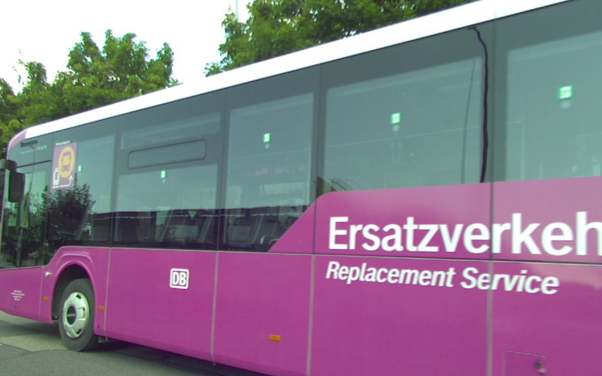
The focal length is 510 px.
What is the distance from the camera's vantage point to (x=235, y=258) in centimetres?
488

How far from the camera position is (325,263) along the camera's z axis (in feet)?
14.1

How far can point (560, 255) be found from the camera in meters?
3.31

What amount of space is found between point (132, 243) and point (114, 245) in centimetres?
118

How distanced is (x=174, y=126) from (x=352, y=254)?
282 centimetres

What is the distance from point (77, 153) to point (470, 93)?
513 centimetres

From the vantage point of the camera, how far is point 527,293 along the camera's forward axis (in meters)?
3.39

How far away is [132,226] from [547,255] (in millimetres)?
5468

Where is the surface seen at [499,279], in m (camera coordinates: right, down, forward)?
(1.31, 0.59, 3.50)

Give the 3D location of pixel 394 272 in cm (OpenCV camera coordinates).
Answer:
(70, 62, 393)

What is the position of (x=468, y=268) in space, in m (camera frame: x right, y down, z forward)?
(1.15, 0.54, 3.63)

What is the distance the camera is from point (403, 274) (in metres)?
3.88

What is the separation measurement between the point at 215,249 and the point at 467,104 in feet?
10.3

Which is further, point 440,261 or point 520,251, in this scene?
point 440,261

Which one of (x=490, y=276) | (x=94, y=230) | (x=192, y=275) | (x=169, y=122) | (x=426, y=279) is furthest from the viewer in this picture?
(x=94, y=230)

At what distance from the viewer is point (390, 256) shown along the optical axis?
3941mm

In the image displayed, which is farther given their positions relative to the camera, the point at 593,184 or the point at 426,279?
the point at 426,279

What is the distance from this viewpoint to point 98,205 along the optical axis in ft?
22.5

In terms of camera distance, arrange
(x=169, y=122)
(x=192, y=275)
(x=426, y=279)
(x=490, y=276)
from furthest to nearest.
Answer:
(x=169, y=122) → (x=192, y=275) → (x=426, y=279) → (x=490, y=276)

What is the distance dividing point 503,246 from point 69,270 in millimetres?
5788

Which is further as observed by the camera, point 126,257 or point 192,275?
point 126,257

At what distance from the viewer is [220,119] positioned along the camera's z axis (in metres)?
5.45

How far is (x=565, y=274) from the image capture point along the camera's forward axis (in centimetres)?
329
